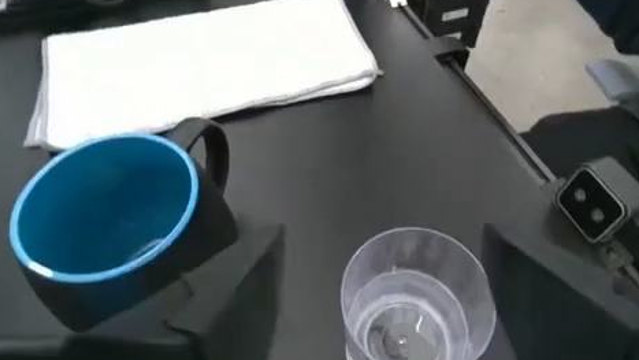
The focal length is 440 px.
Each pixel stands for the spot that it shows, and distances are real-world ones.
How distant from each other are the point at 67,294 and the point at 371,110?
278 mm

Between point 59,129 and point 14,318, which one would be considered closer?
point 14,318

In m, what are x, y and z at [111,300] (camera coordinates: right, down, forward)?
(-0.091, 0.053, 0.200)

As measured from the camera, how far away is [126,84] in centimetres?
41.5

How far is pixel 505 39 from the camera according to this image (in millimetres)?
1750

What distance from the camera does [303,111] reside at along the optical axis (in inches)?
15.74

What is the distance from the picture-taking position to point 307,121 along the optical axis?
0.393 meters

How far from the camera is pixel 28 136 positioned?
38.8cm

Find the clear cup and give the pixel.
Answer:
(419,314)

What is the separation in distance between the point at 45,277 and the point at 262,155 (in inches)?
7.96

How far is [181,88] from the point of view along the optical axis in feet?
1.345

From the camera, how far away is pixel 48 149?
0.377 m

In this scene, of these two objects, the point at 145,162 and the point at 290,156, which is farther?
the point at 290,156

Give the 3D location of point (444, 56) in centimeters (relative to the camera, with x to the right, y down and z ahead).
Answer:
(12.8, -12.6, 44.4)

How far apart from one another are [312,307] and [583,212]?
0.202 meters

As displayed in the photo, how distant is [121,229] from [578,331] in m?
0.252

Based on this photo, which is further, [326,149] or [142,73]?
[142,73]

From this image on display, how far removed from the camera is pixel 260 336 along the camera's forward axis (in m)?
0.088
